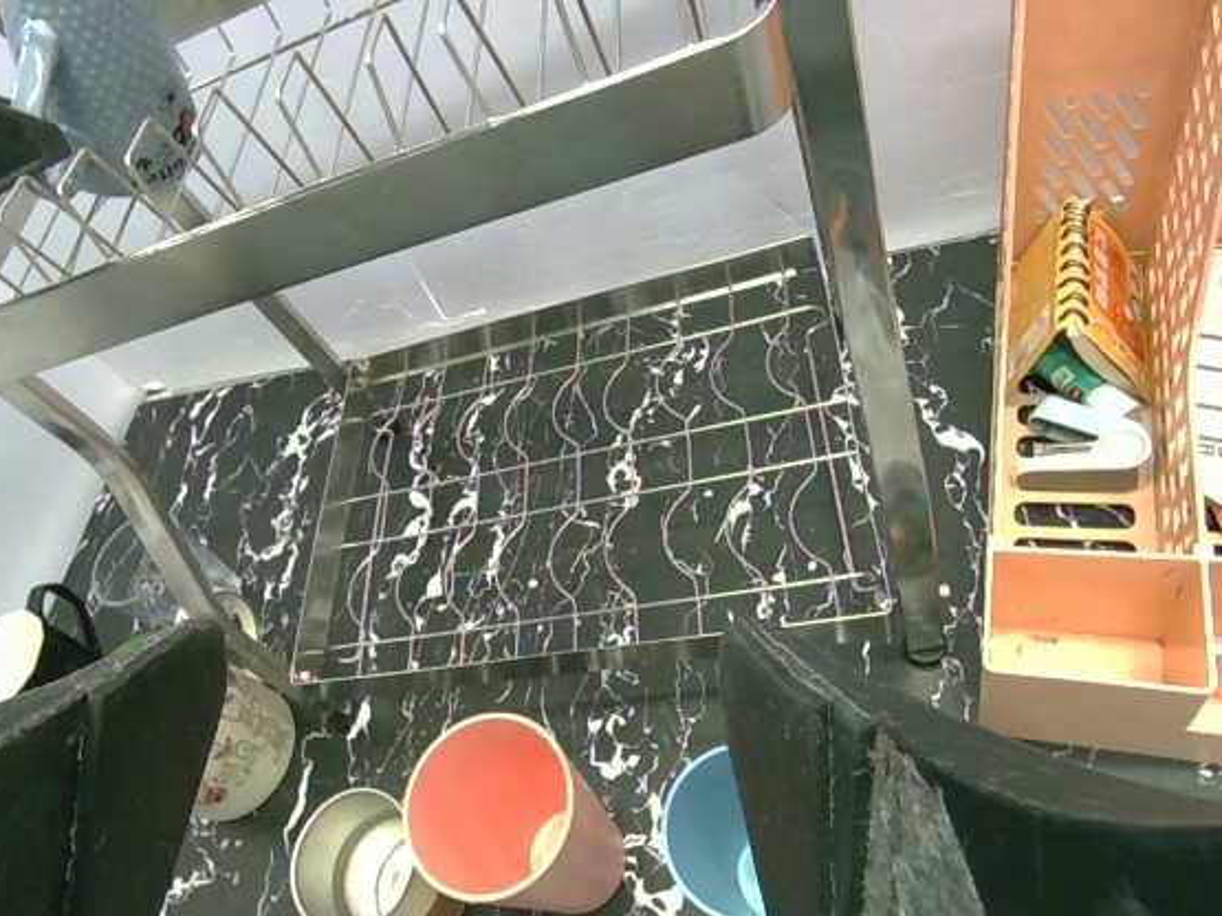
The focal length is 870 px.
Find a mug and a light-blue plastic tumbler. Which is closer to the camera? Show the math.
Mug: at (100, 64), depth ≈ 34.2 cm
Light-blue plastic tumbler: at (705, 831), depth ≈ 40.6 cm
Compare the depths: 34.2 < 40.6
Closer to the camera: mug
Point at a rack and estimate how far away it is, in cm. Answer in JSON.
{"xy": [397, 166], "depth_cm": 25.2}
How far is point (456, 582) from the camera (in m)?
0.64
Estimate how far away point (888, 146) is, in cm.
59.1
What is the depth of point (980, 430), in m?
0.54
